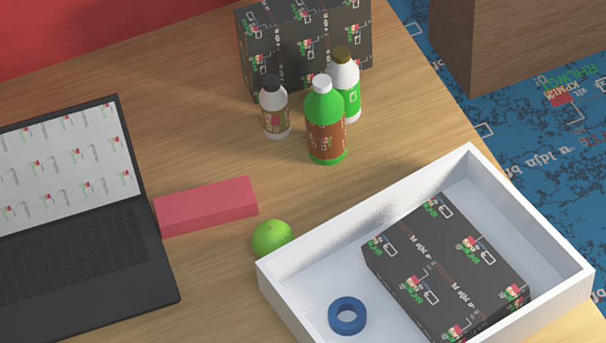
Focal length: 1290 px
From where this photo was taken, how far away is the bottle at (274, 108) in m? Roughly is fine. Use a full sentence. Seen from the camera, the bottle at (274, 108) lies at a depth of 2.1 metres.
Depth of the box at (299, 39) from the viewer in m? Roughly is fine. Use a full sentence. The distance between the camera and the box at (299, 39) comes out to 2.1 metres.
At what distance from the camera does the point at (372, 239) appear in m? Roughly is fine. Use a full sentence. The distance between the lens and the point at (372, 239) is 1.9 metres.
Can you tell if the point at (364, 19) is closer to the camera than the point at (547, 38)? yes
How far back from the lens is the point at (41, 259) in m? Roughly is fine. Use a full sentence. As far as I can tell, the point at (41, 259) is 2.0 metres from the camera.
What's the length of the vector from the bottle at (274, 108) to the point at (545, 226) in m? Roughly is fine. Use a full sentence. The point at (545, 226) lies at a distance from the bottle at (274, 108) of about 0.5 metres.
